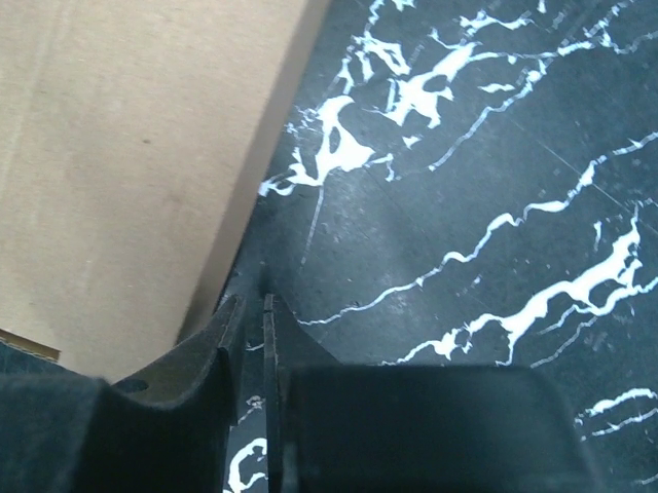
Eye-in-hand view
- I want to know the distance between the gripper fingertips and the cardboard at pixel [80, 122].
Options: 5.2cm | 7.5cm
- 7.5cm
